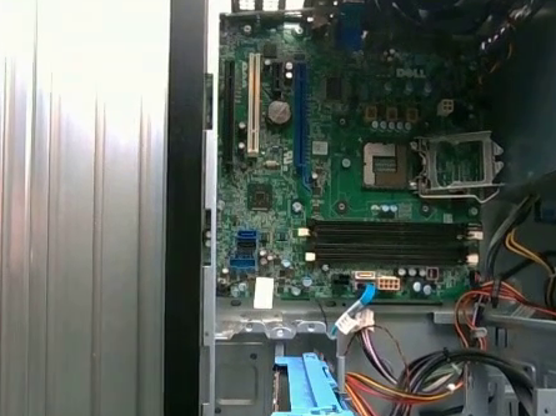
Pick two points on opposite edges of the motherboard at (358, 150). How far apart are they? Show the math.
True size ≈ 22.8 cm
Endpoints: (355, 294), (361, 33)
Size in the image = √((361 − 355)² + (294 − 33)²) = 261 px
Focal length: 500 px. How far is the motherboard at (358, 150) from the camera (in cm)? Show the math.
Distance from the camera = focal length × true size ÷ size in the image = 500 × 22.8 ÷ 261 = 43.7 cm
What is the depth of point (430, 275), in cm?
42.7
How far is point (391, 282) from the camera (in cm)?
42.3
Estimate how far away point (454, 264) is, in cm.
43.2
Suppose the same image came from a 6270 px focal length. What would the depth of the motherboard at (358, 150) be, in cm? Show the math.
Distance from the camera = focal length × true size ÷ size in the image = 6270 × 22.8 ÷ 261 = 547.7 cm
